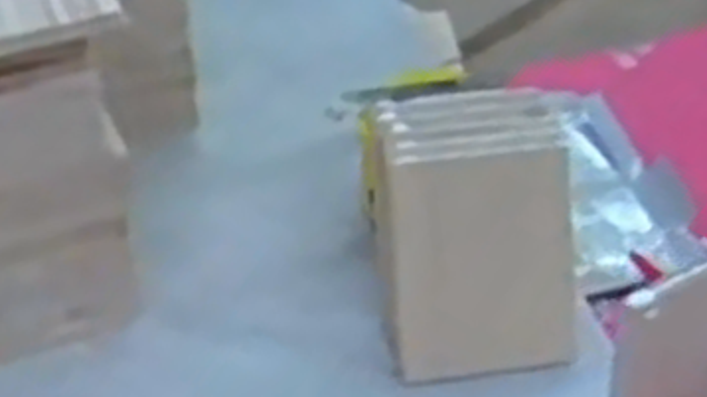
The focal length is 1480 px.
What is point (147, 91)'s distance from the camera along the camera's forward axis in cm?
81.9

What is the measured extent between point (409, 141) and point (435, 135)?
1.3 centimetres

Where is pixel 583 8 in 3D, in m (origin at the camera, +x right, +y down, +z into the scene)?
(0.153, -0.126, 0.985)

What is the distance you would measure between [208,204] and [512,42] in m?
0.256

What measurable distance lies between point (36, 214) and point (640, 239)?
336mm

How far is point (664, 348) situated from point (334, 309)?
10.48 inches

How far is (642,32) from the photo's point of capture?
997 mm

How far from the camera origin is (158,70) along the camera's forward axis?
811 millimetres

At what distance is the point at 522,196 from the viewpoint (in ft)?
2.324

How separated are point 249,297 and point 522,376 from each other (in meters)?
0.146

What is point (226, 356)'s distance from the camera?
0.726 metres

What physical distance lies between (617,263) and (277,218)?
187 millimetres

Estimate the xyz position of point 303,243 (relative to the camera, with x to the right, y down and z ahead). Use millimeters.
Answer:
(-27, 24, 794)

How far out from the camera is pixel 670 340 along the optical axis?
513mm

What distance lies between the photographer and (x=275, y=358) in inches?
28.48

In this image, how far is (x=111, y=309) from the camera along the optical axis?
0.731m

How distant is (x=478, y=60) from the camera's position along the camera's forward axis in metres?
0.941

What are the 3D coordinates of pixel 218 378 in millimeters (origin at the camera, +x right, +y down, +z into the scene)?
(-65, 87, 715)
